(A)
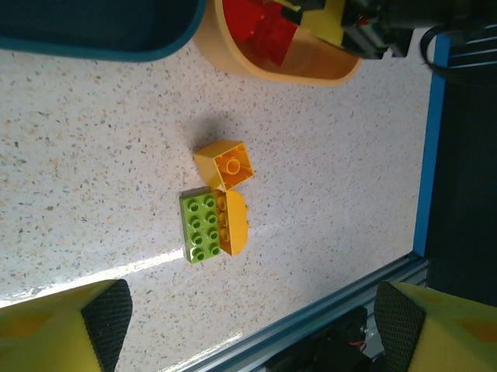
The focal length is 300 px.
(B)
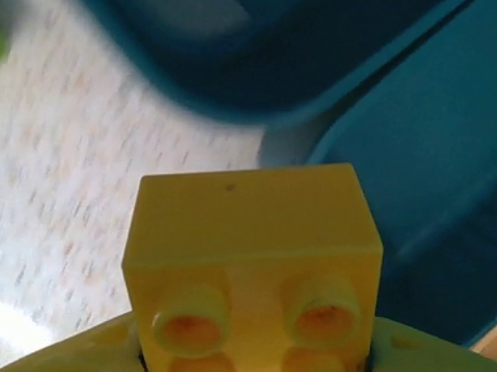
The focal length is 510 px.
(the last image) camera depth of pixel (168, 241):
6.8 centimetres
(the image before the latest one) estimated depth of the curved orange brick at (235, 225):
27.4 centimetres
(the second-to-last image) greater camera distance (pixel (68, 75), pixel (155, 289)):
Pixel (155, 289)
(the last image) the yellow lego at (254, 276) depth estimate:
6.7 centimetres
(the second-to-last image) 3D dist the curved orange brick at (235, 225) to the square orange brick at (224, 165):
5.9 centimetres
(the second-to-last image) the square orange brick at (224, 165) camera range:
24.8 centimetres
